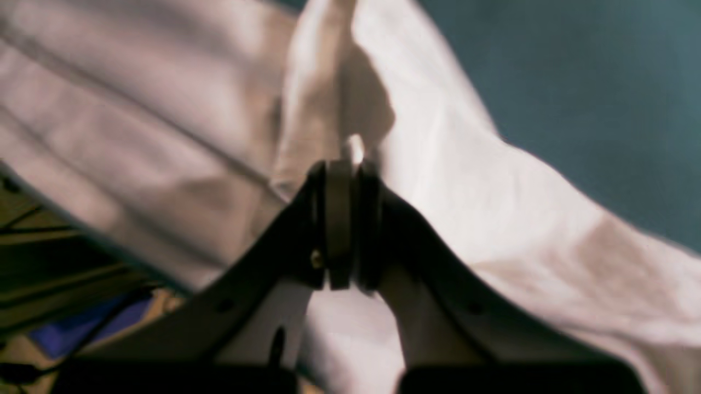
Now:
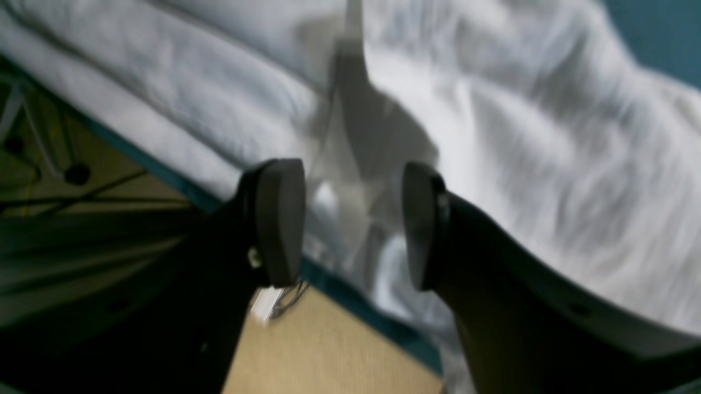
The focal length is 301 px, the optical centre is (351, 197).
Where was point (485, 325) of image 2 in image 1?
on the gripper
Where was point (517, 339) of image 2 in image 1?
on the gripper
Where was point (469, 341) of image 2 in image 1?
on the gripper
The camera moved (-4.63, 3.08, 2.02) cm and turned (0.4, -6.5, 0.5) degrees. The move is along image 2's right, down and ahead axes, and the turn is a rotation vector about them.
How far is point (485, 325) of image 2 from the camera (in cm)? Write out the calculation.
Same point in image 1: it moves with the camera, so can't triangulate
Estimated depth ≈ 7.2 cm
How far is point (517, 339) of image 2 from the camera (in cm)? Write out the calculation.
Same point in image 1: it moves with the camera, so can't triangulate
Estimated depth ≈ 6.1 cm
